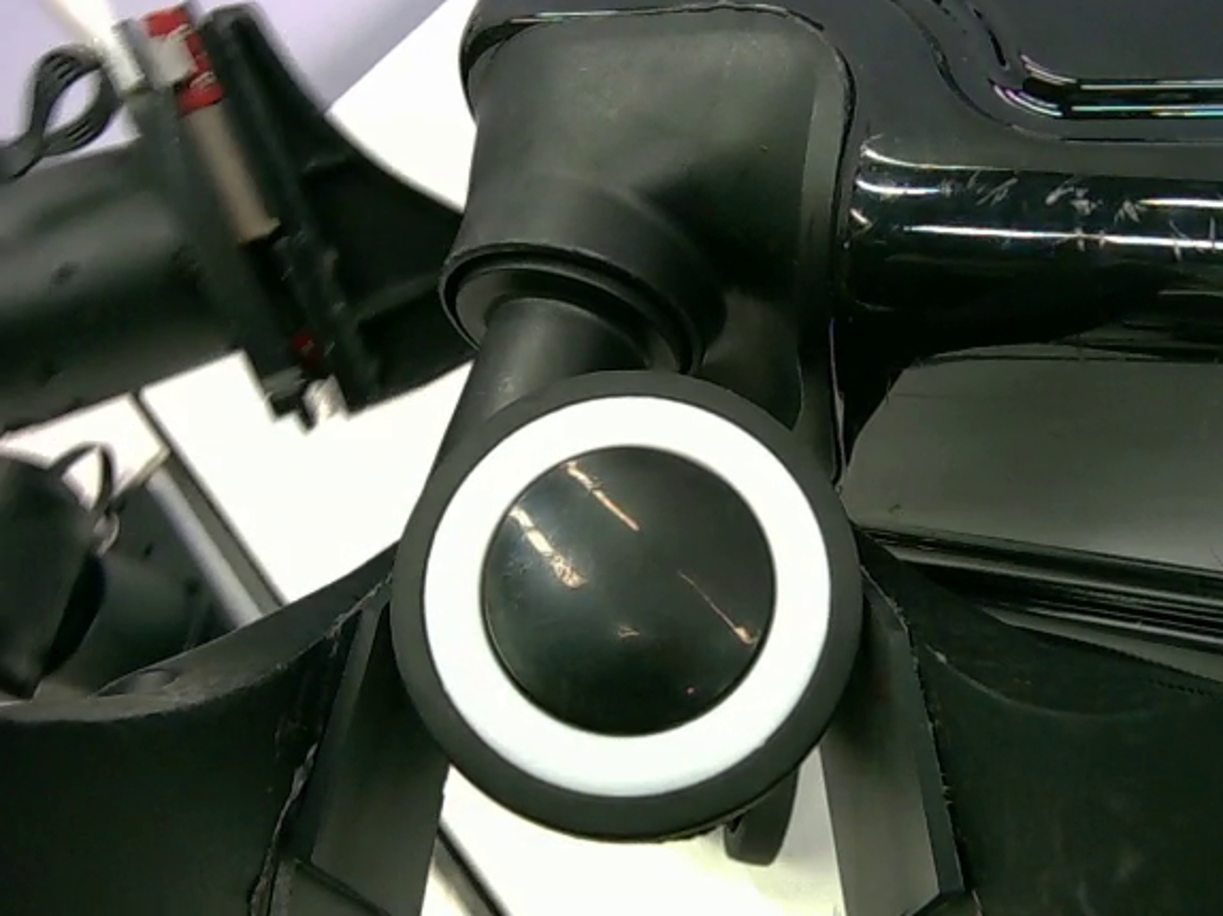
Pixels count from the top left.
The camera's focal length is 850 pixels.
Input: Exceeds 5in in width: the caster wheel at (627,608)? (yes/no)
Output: no
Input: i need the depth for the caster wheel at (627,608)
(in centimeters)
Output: 10.0cm or so.
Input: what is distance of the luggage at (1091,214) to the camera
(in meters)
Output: 0.115m from the camera.
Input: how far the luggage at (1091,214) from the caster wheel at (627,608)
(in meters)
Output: My estimate is 0.082m.
